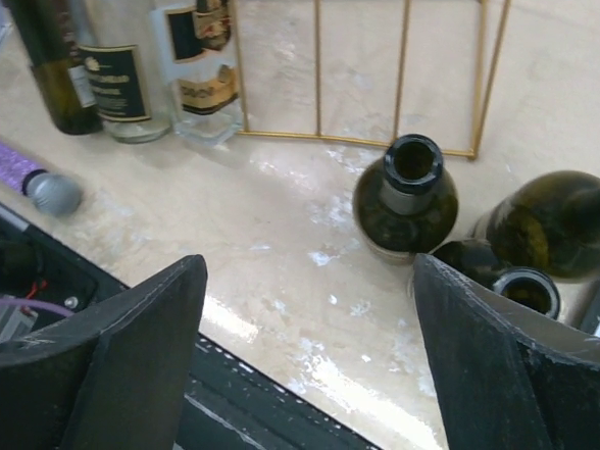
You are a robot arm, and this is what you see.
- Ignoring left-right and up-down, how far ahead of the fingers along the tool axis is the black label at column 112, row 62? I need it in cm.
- ~32.6 centimeters
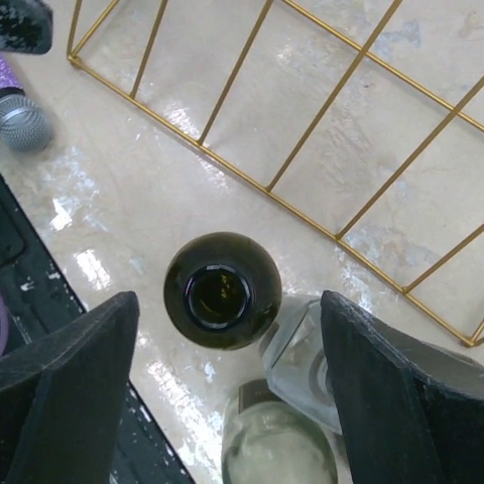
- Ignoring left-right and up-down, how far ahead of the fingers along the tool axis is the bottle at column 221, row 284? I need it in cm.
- ~2.0 centimeters
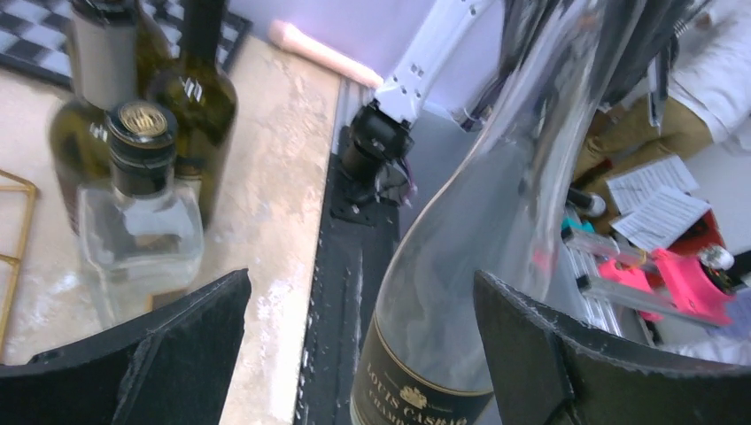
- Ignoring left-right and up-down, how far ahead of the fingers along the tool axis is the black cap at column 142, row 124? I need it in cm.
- ~7.1 centimeters
